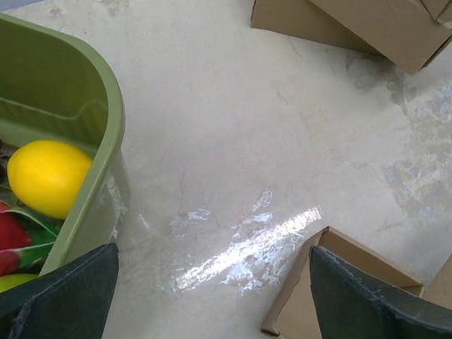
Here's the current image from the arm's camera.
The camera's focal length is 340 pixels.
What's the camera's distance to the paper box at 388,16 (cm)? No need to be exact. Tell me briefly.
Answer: Approximately 36 centimetres.
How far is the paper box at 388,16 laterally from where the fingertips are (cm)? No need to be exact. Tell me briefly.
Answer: Close to 18 centimetres to the right.
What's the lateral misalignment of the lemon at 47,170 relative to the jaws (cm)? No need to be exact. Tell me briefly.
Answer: 14 centimetres to the left, roughly.
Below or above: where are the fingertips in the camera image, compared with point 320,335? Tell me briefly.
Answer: The fingertips appear above point 320,335 in the camera image.
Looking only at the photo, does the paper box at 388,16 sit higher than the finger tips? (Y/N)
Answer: Y.
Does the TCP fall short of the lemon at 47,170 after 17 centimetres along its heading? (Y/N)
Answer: N
